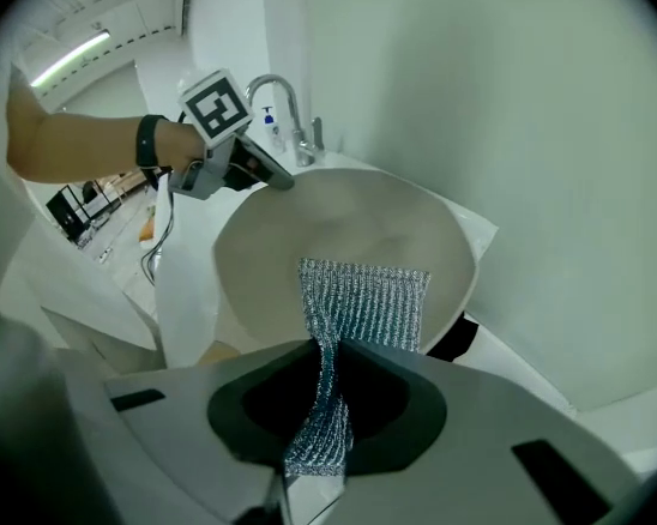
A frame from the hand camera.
Input: Report the depth value at the scrubber at (362,303).
(A) 0.22 metres (B) 0.11 metres
Output: B
Input: Looking at this photo, is the point at (303,177) or the point at (216,150) farther from where the picture was taken?
(A) the point at (303,177) (B) the point at (216,150)
Output: A
Input: Quick one: the point at (267,352) or the point at (188,297), which is farther out from the camera?
(A) the point at (188,297) (B) the point at (267,352)
Output: A
Input: Okay, the point at (329,160) versus the point at (272,374): which one's closer to the camera?
(A) the point at (329,160) (B) the point at (272,374)
Output: B
Input: Please compute the straight-line distance between the point at (329,160) and the scrubber at (362,303).
(A) 0.99 metres (B) 0.47 metres (C) 2.10 metres
Output: B
Input: Say the depth of the point at (397,94).
(A) 0.73 metres (B) 0.49 metres (C) 0.21 metres (D) 0.32 metres
Output: D
